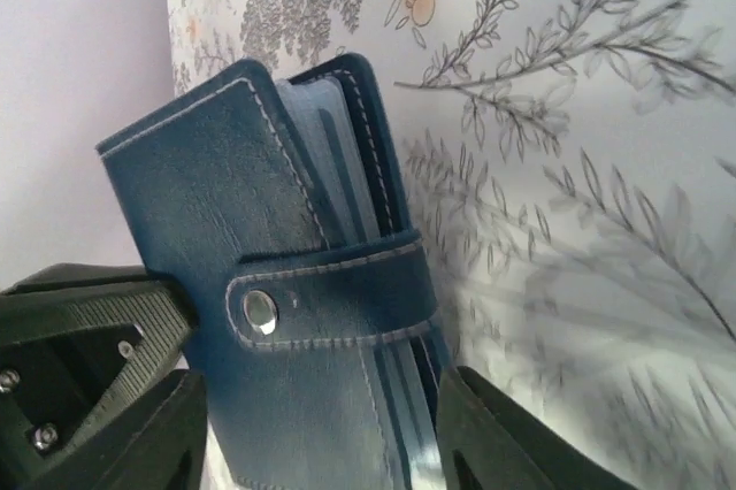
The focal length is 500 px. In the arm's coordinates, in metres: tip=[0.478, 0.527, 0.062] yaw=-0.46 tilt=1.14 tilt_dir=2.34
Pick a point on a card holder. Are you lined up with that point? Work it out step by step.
Card holder: at (317, 351)
Going straight down, the gripper lands at: (394, 378)
Error right in the image ≈ -0.014 m
Error up in the image ≈ 0.002 m
Image right, in the arm's axes = (cos(yaw), sin(yaw)) = (cos(-0.46), sin(-0.46)) = (0.896, -0.444)
Image up, in the arm's axes = (-sin(yaw), cos(yaw)) = (0.444, 0.896)
Move = error right × image right + error up × image up = -0.014 × (0.896, -0.444) + 0.002 × (0.444, 0.896) = (-0.012, 0.008) m
New position = tip + move = (0.478, 0.527) + (-0.012, 0.008) = (0.466, 0.535) m
Distance to move = √((-0.012)² + 0.008²) = 0.014 m
Lined up (within 0.02 m)? 0.014 < 0.02, so yes
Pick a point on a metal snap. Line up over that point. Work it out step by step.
Metal snap: at (260, 311)
Going straight down, the gripper lands at: (394, 378)
Error right in the image ≈ -0.026 m
Error up in the image ≈ 0.009 m
Image right, in the arm's axes = (cos(yaw), sin(yaw)) = (cos(-0.46), sin(-0.46)) = (0.896, -0.444)
Image up, in the arm's axes = (-sin(yaw), cos(yaw)) = (0.444, 0.896)
Move = error right × image right + error up × image up = -0.026 × (0.896, -0.444) + 0.009 × (0.444, 0.896) = (-0.019, 0.020) m
New position = tip + move = (0.478, 0.527) + (-0.019, 0.020) = (0.459, 0.547) m
Distance to move = √((-0.019)² + 0.020²) = 0.028 m
Lined up before moving (within 0.02 m)? 0.028 ≥ 0.02, so no
